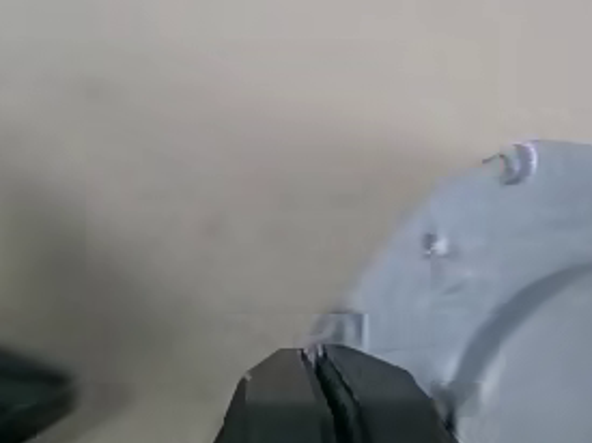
Operator: Now determine: the point at (526,224) or the point at (57,362), which is farther from the camera?
Robot: The point at (57,362).
Operator: In the actual world, the point at (478,284) is how far from the point at (427,353)?
Robot: 0.012 m.
Operator: Of the point at (104,429) and the point at (478,284), is the latter farther from the camera? Write 1 for yes and 0 for no.
Robot: 0
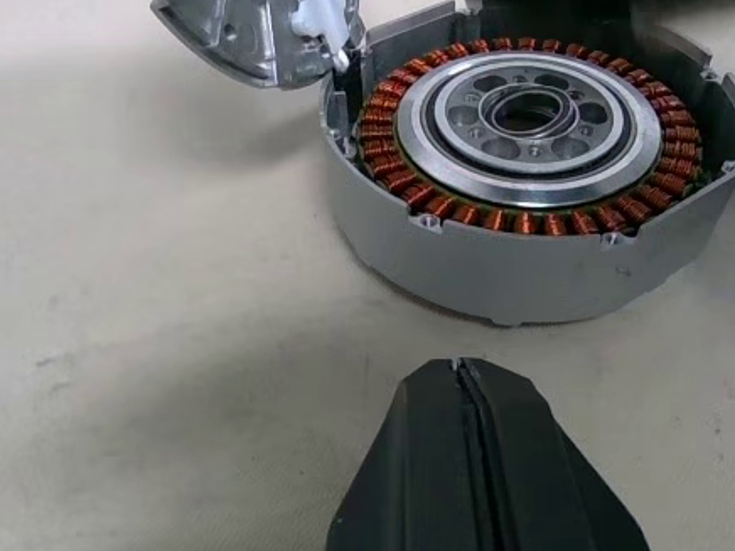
Operator: Now determine: the point at (540,69) or the point at (666,320), which is farther from the camera?
Robot: The point at (540,69).
Operator: In the actual world, the point at (246,385) is how far from the point at (666,320)?
Robot: 0.088 m.
